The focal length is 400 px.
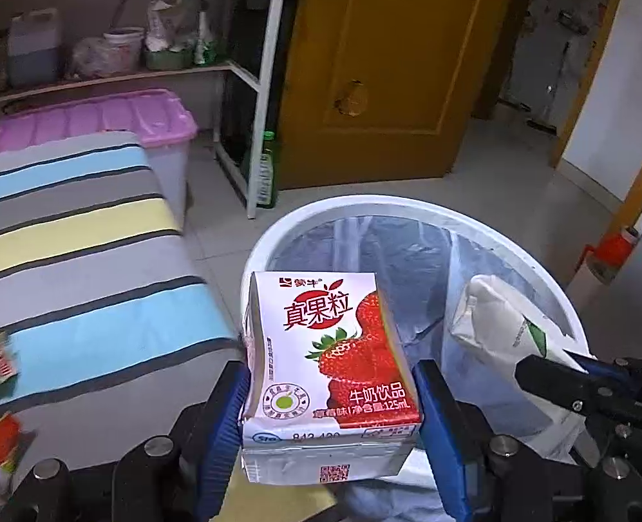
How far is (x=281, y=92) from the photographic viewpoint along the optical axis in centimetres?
110.2

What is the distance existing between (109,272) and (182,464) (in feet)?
0.610

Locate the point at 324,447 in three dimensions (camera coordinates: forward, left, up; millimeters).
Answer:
(105, -1, -54)

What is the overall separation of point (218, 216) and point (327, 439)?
110.0cm

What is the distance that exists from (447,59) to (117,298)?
139.0 cm

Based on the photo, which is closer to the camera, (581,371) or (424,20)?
(581,371)

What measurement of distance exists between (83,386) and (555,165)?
8.892ft

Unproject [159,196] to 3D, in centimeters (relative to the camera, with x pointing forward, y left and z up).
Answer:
(29.7, 13.0, 5.2)

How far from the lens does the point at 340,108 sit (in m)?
1.191

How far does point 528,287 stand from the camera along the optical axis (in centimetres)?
29.7

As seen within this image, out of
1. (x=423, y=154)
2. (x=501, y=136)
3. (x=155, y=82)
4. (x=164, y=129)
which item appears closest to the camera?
(x=164, y=129)

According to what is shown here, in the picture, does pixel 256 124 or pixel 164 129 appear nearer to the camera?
pixel 164 129

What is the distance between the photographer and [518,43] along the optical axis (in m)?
2.446

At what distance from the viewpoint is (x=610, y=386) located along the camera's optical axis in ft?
0.424

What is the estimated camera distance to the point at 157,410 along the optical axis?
0.164 m

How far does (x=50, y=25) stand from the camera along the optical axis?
28.88 inches

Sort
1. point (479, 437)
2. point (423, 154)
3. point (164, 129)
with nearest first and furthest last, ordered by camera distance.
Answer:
point (479, 437)
point (164, 129)
point (423, 154)

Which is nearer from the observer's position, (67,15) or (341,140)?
(67,15)

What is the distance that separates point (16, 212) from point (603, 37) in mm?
2651

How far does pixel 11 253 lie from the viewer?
0.215 metres

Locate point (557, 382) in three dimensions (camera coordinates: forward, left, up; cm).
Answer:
(14.6, -10.3, -5.3)

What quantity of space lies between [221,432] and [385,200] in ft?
0.908

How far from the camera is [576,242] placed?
4.936 feet
